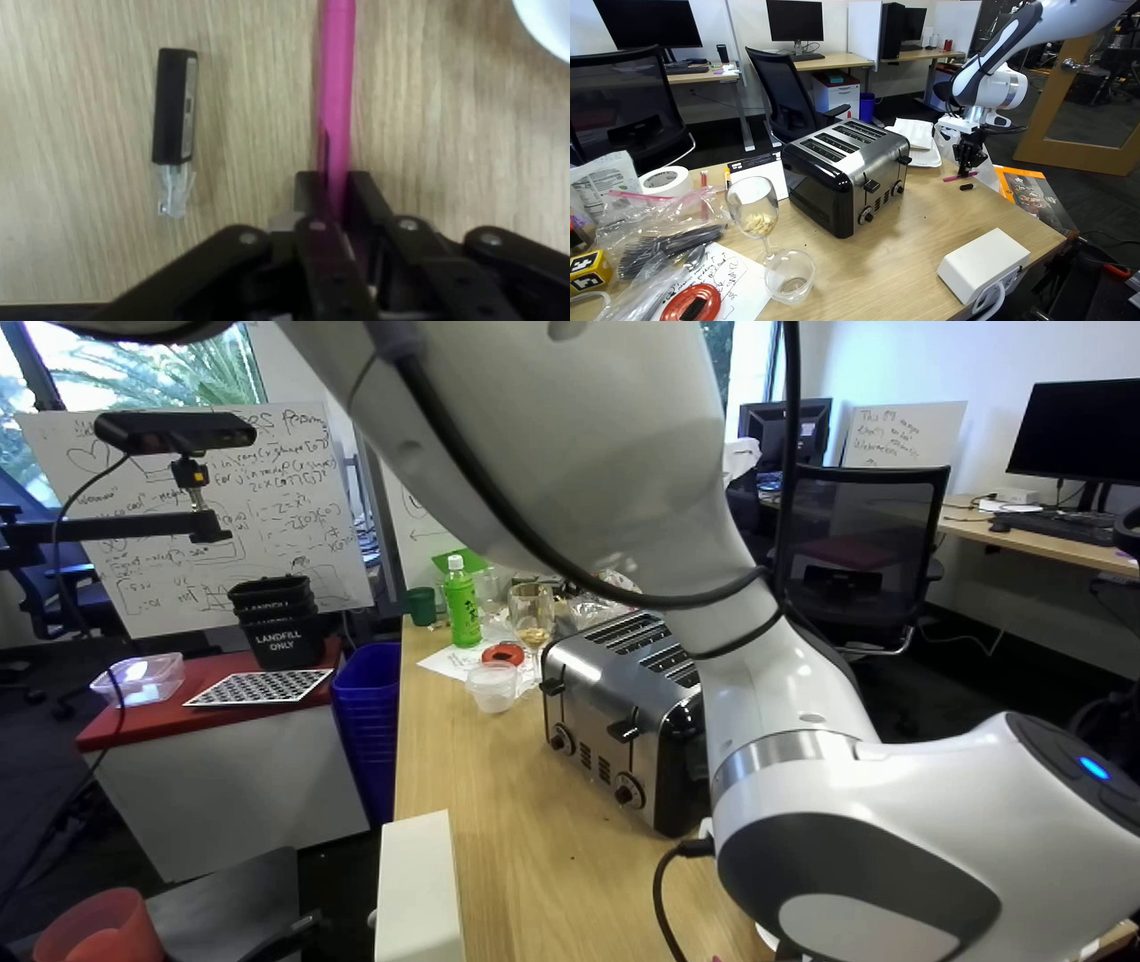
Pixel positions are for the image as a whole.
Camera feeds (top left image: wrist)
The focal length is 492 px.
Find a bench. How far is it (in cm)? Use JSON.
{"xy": [21, 191], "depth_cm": 19.3}
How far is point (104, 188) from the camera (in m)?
0.18
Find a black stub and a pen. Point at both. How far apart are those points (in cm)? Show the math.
Black stub: at (172, 106), depth ≈ 16.0 cm
Pen: at (338, 55), depth ≈ 15.4 cm
Gap across the image ≈ 5.5 cm
Depth gap = 16.0 - 15.4 = 0.6 cm
Total distance = √(gap across the image² + depth gap²) = √(5.5² + 0.6²) = 5.5 cm
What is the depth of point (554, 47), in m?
0.13
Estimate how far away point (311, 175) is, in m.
0.16
